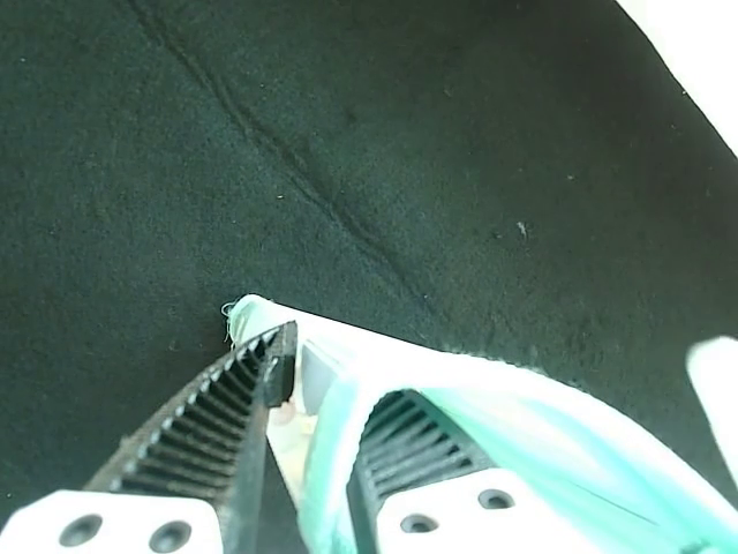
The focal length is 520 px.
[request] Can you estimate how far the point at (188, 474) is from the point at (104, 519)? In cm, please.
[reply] 1.7 cm
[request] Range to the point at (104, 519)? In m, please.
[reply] 0.072 m
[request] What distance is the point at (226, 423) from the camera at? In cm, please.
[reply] 10.1 cm
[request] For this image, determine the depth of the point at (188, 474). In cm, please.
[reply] 8.7 cm
